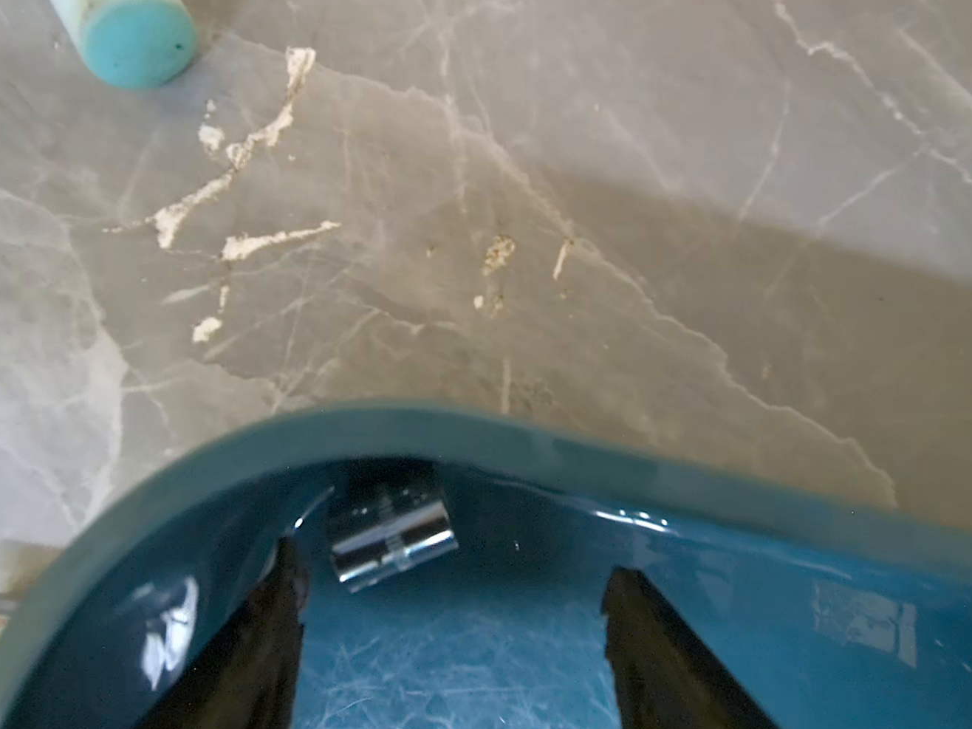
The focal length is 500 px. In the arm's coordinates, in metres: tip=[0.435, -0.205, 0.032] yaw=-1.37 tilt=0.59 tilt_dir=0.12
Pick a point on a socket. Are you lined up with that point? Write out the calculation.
Socket: at (391, 539)
Spot straight below the gripper: (442, 560)
Offset right in the image ≈ -0.012 m
Offset up in the image ≈ 0.007 m
Image right, in the arm's axes = (cos(yaw), sin(yaw)) = (cos(-1.37), sin(-1.37)) = (0.199, -0.980)
Image up, in the arm's axes = (-sin(yaw), cos(yaw)) = (0.980, 0.199)
Move = offset right × image right + offset up × image up = -0.012 × (0.199, -0.980) + 0.007 × (0.980, 0.199) = (0.004, 0.013) m
Goal = tip + move = (0.435, -0.205) + (0.004, 0.013) = (0.439, -0.192) m
Distance to move = √(0.004² + 0.013²) = 0.014 m
Lined up (within 0.02 m)? 0.014 < 0.02, so yes
